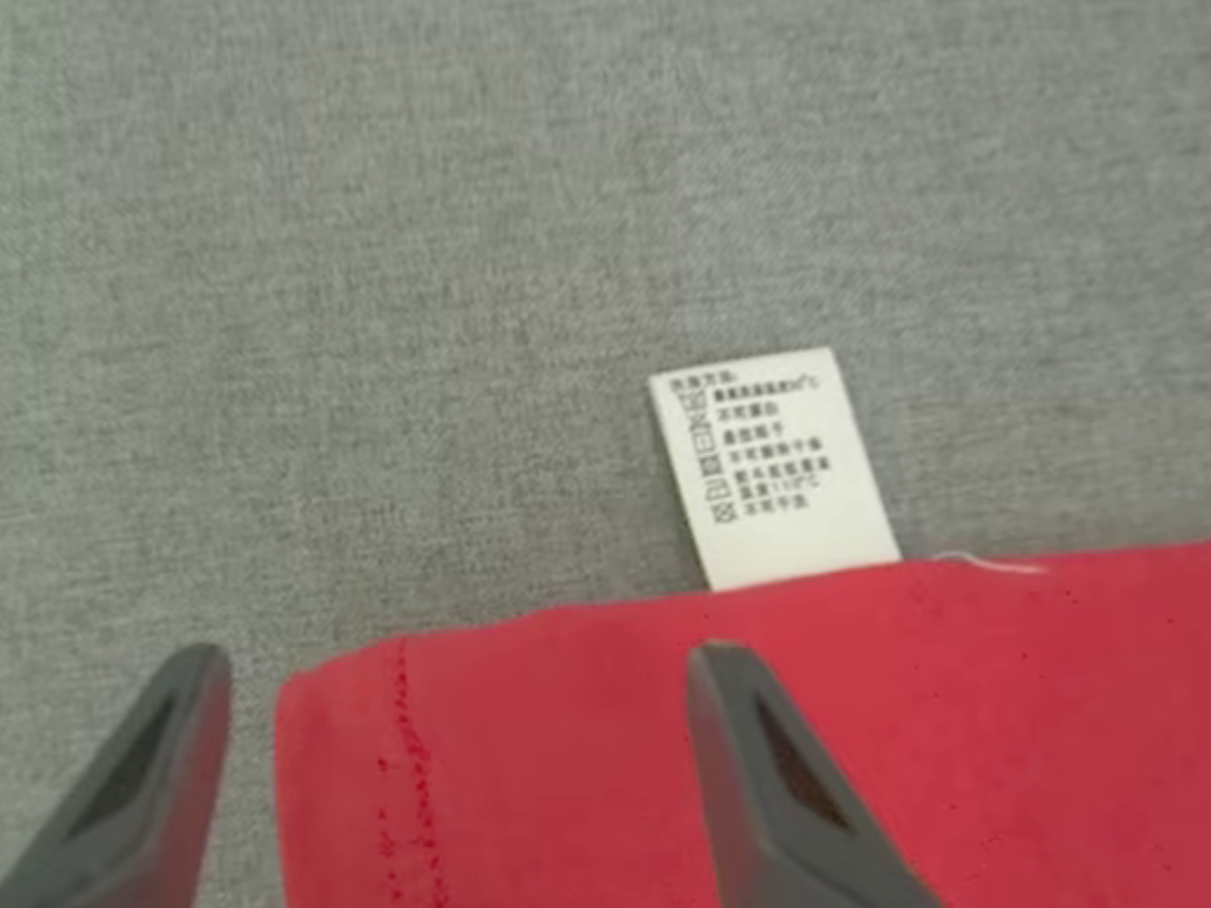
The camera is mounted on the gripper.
Q: How broad is the white care label? Roughly is fine. Tell me briefly.
A: I'd estimate 2 centimetres.
